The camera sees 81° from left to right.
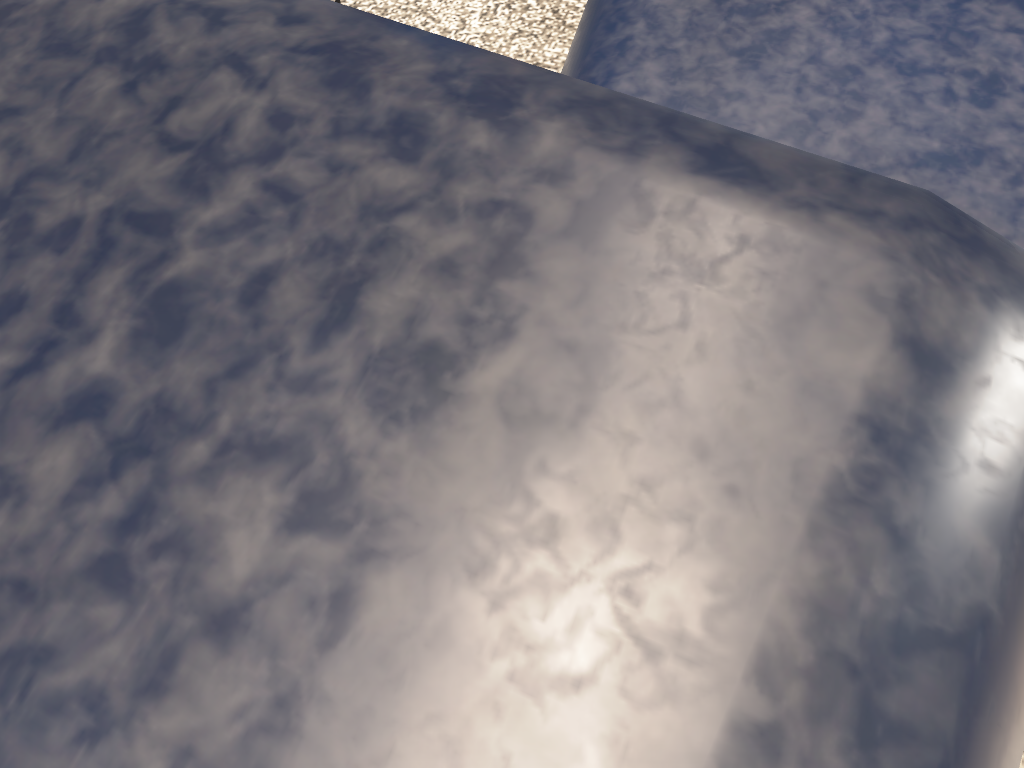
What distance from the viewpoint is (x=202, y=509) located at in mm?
355

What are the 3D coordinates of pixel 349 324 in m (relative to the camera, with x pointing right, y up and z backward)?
(-0.107, 0.039, -0.398)

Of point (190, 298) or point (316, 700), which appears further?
point (190, 298)

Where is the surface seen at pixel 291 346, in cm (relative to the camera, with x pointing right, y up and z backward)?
(-14.5, 2.5, -39.5)

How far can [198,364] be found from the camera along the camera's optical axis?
1.302 ft

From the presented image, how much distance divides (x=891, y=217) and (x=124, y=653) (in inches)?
21.20

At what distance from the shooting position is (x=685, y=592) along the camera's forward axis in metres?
0.31

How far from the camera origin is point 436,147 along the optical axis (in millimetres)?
456

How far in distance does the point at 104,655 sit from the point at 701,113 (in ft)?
3.82

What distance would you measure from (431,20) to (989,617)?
2.69m

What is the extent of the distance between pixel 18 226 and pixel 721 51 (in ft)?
3.87

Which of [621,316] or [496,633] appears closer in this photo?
[496,633]

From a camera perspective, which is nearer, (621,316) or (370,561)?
(370,561)

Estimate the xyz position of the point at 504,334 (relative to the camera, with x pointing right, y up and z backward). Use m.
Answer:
(-0.005, 0.031, -0.383)

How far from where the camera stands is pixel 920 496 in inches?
13.02

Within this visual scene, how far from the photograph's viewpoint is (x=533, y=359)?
0.37 m

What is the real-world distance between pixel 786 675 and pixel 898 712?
2.32 inches

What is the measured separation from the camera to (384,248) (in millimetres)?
421

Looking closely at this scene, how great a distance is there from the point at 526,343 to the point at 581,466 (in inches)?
3.41

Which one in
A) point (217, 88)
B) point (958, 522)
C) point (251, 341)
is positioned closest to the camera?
point (958, 522)

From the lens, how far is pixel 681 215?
407 mm

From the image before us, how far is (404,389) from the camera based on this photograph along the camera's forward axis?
37.4cm

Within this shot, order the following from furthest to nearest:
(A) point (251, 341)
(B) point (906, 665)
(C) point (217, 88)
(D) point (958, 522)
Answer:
(C) point (217, 88), (A) point (251, 341), (D) point (958, 522), (B) point (906, 665)
